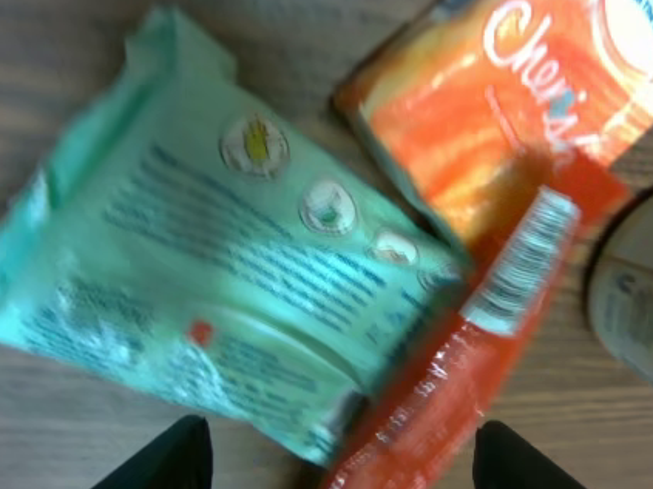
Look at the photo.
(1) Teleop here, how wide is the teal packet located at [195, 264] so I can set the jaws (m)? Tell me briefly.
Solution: roughly 0.087 m
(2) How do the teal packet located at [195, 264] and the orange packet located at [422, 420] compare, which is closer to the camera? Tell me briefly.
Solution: The teal packet, by the look of it.
